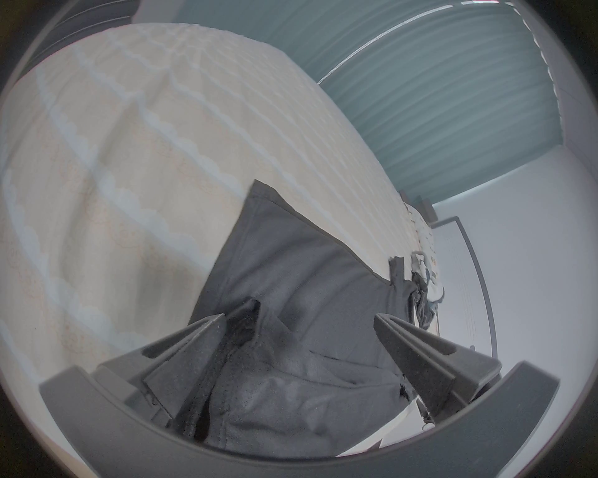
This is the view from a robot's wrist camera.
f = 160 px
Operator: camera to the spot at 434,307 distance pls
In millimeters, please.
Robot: 707
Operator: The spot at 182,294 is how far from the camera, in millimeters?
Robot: 94
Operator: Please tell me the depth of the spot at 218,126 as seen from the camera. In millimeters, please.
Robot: 158
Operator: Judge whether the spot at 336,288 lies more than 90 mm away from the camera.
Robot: Yes
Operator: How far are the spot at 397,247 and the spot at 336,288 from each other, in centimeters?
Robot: 47.4
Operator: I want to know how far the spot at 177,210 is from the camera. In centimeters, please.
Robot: 10.8
